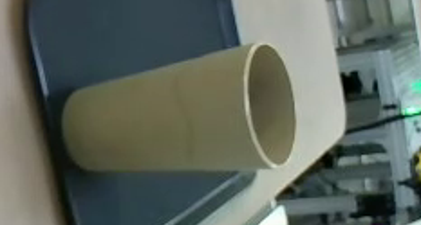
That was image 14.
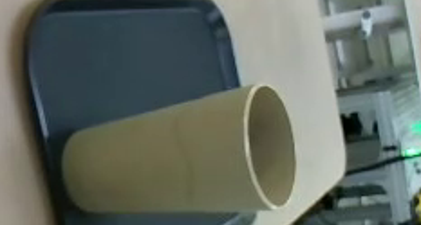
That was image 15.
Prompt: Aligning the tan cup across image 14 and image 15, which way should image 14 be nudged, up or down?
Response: Down.

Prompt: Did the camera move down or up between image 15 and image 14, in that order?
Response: Down.

